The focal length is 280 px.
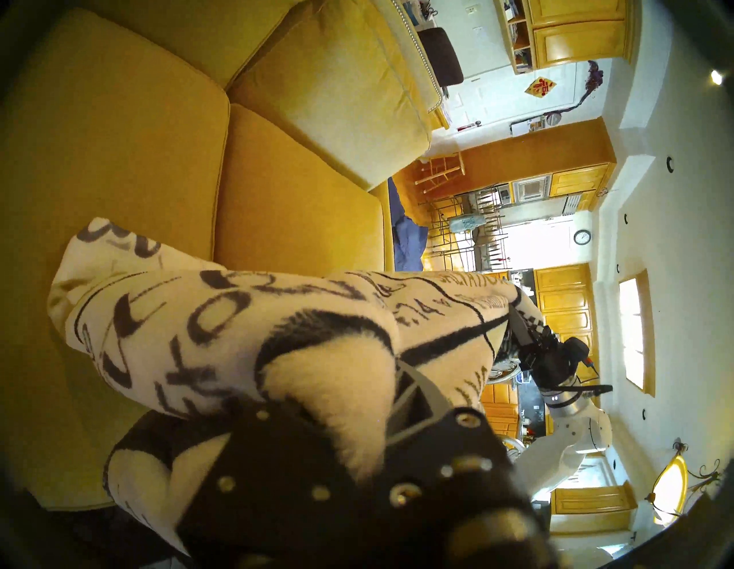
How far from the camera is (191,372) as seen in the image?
0.272 feet

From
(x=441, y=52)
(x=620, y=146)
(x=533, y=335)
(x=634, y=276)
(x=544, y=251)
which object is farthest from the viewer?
(x=544, y=251)

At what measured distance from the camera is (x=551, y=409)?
0.465m

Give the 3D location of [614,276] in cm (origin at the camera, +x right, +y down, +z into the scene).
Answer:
(410.5, -16.0, 405.0)

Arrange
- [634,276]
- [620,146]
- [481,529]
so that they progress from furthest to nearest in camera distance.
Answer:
[634,276] → [620,146] → [481,529]

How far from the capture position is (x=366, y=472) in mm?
62

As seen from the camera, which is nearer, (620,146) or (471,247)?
(620,146)

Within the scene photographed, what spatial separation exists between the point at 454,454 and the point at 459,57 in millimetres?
3062

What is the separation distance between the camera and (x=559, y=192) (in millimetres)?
3526

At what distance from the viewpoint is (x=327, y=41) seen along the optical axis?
20.28 inches

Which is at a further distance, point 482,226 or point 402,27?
point 482,226

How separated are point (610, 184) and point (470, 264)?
2.133m

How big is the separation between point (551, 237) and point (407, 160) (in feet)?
15.548

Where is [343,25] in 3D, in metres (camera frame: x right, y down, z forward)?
(-0.049, -0.543, 0.495)

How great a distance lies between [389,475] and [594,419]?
577mm

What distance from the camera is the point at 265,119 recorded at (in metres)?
0.576

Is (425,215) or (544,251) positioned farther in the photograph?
(544,251)

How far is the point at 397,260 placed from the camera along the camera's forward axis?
2703 millimetres

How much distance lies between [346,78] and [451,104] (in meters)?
2.787

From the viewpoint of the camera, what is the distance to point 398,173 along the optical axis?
122.13 inches

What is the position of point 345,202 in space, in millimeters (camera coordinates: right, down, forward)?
(-56, -226, 753)

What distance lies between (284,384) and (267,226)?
482mm

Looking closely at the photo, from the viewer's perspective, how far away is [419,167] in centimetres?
379.3
